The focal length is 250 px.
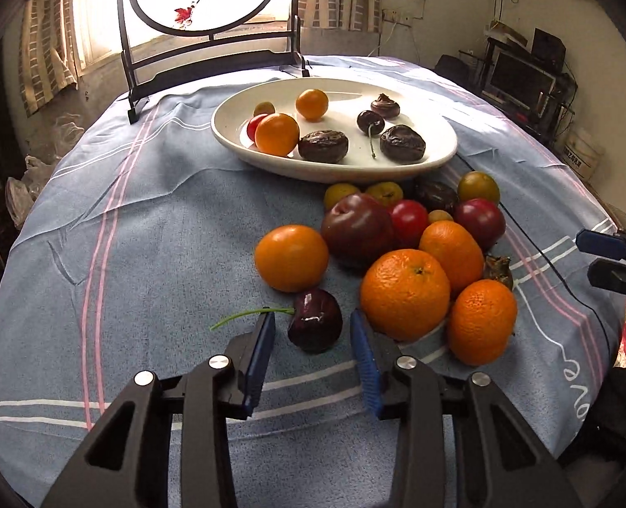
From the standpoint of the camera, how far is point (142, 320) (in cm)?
12.2

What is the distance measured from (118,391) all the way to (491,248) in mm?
268

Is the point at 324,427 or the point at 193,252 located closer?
the point at 324,427

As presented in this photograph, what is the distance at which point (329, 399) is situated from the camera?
0.341ft

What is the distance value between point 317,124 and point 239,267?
0.198m

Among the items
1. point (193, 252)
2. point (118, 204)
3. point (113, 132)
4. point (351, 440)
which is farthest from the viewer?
point (113, 132)

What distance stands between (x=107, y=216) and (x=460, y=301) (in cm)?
27.2

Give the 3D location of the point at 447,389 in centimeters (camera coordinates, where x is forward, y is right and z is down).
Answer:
(6.6, 4.4, 4.4)

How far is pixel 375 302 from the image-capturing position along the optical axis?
109 millimetres

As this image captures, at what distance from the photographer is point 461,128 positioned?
1.069ft

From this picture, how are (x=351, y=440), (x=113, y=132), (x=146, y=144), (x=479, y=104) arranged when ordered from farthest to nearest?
(x=479, y=104) → (x=113, y=132) → (x=146, y=144) → (x=351, y=440)

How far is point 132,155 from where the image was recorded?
23.4 centimetres

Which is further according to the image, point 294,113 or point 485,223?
point 294,113

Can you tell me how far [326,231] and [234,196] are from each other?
0.267 feet

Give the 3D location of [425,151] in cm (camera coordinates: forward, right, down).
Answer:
(22.5, 11.4, -10.4)

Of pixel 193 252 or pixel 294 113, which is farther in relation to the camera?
pixel 294 113

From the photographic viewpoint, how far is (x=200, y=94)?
0.362 m

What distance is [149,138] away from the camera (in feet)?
0.849

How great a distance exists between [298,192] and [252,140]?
0.270 ft

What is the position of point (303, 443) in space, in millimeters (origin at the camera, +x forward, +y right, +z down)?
(90, -4, 84)

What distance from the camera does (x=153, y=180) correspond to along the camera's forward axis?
20.0cm

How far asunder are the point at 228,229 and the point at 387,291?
111 mm

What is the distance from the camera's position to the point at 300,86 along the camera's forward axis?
0.992ft
